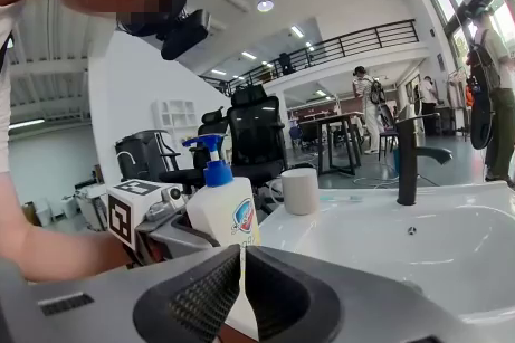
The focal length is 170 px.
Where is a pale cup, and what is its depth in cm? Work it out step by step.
Location: (301, 191)
Edge pixels: (281, 193), (317, 190)
Size in pixels = √((317 − 281)² + (193 − 190)²) = 36 px
Physical size ≈ 8.2 cm
Distance = focal length × physical size ÷ size in pixels = 170 × 8.2 ÷ 36 = 38.7 cm
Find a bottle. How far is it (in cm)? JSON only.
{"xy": [222, 202], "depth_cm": 16.0}
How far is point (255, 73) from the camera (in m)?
7.29
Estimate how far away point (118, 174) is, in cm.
210.4
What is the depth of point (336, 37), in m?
4.51
